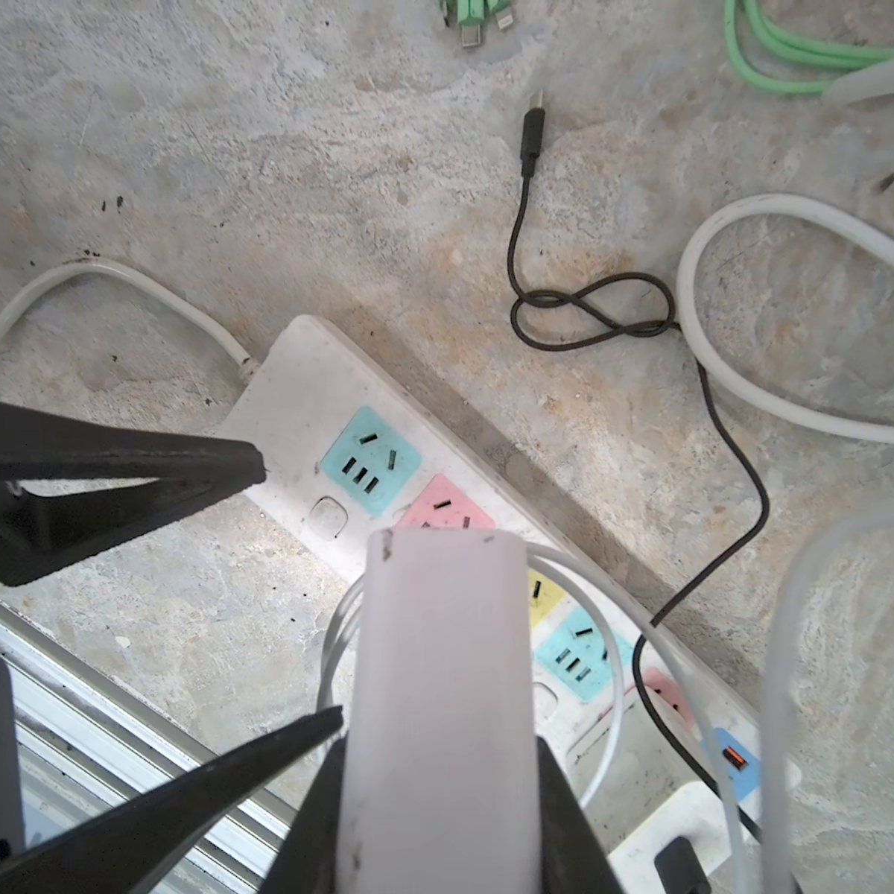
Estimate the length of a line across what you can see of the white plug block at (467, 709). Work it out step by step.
Actual span ~ 2.7 cm
Edge pixels: (348, 709), (533, 709)
Span in the image = 533 - 348 = 185 px
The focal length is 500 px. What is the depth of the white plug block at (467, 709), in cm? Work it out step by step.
Distance from the camera = focal length * actual span / span in the image = 500 * 2.7 / 185 = 7.3 cm
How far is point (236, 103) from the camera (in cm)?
22.5
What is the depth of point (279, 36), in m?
0.218
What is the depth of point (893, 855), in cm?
26.6
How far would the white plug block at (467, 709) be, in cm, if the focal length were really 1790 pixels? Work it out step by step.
Distance from the camera = focal length * actual span / span in the image = 1790 * 2.7 / 185 = 26.1 cm
